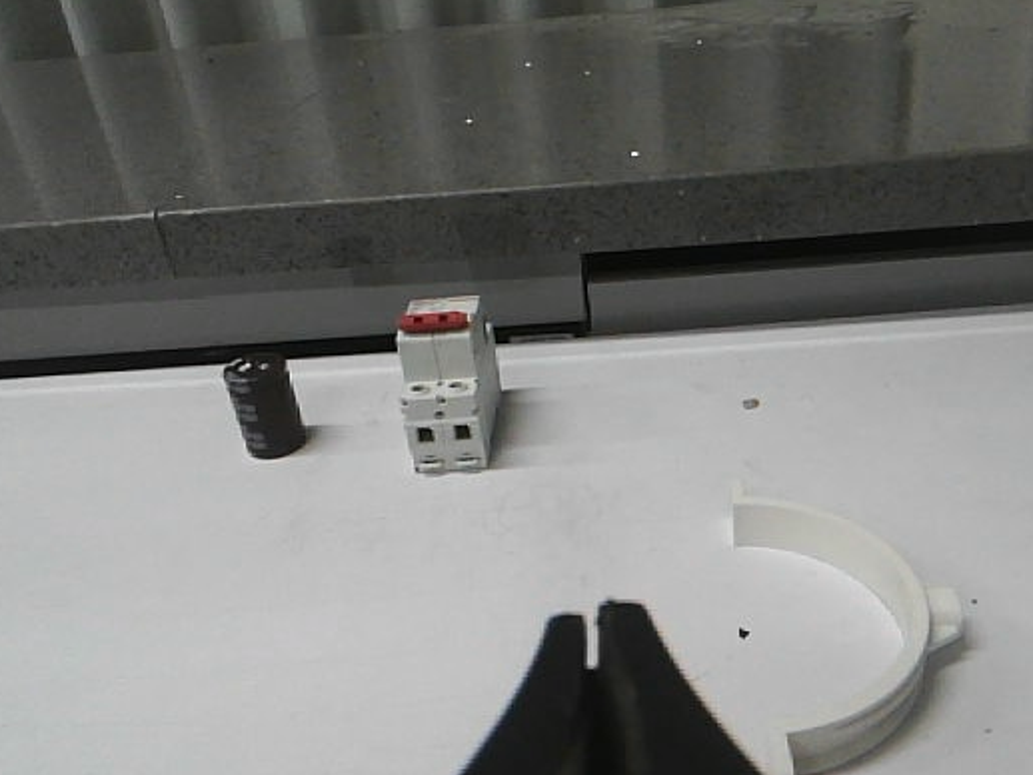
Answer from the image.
Suppose the robot picks up the black cylinder at (258, 380), then the white breaker. Which way does its hand move between the picks, left or right?
a) left
b) right
b
If I flick the black cylinder at (258, 380) sideways toward whichever left-or-right border of the image is closest, does it go left or right?
a) right
b) left
b
